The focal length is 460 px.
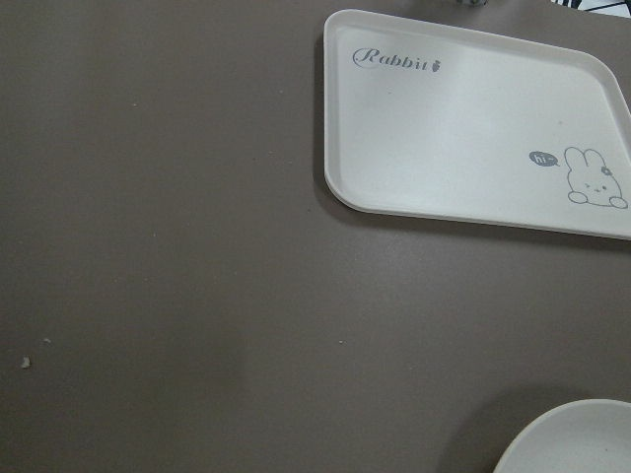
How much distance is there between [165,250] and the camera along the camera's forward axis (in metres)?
0.302

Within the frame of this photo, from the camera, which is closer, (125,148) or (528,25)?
(125,148)

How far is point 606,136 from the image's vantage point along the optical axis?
43.7 cm

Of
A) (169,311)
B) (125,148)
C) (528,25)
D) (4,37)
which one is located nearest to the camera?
(169,311)

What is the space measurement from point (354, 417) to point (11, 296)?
8.54 inches

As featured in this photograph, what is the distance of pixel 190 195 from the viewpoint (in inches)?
12.76

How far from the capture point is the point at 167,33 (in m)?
0.390

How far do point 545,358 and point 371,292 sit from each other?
0.130 meters

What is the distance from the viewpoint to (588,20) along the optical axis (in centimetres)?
52.4

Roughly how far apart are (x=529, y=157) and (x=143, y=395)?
14.12 inches

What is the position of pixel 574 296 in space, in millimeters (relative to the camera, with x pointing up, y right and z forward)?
(-43, 195, 346)

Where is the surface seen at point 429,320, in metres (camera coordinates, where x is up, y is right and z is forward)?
(-0.056, 0.078, 0.314)

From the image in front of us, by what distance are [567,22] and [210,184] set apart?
0.453 meters

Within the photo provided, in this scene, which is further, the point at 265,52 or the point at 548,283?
the point at 265,52

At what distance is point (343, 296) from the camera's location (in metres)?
0.311

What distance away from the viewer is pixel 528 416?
29.7 centimetres

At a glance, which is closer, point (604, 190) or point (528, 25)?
point (604, 190)

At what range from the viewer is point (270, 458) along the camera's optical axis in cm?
25.8

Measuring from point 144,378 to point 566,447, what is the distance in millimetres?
261

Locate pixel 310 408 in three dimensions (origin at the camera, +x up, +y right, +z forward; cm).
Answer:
(-10.1, -0.4, 27.4)

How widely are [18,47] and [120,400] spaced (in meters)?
0.286

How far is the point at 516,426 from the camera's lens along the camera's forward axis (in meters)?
0.293

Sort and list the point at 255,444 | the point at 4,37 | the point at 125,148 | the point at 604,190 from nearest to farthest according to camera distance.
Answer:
the point at 255,444 → the point at 125,148 → the point at 4,37 → the point at 604,190
